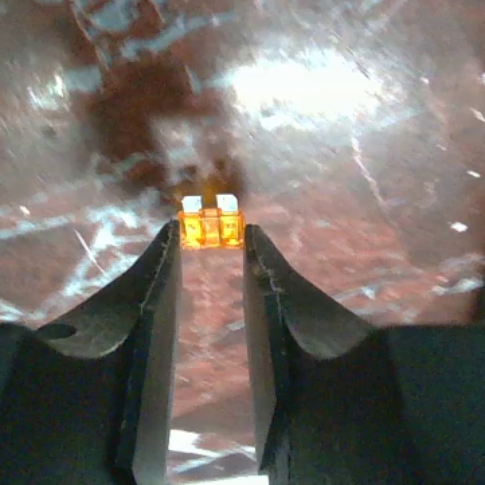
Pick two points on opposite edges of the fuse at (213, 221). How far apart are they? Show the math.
Physical size ≈ 1.7 cm
Endpoints: (180, 223), (243, 221)
Size in pixels = √((243 − 180)² + (223 − 221)²) = 63 px
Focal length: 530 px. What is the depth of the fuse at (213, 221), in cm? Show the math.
Distance from the camera = focal length × physical size / size in pixels = 530 × 1.7 / 63 = 14.3 cm
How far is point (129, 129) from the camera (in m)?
0.131
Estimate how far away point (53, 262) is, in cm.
15.8
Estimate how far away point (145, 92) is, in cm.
12.4
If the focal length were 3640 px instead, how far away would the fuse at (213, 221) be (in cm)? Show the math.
Distance from the camera = focal length × physical size / size in pixels = 3640 × 1.7 / 63 = 98.2 cm
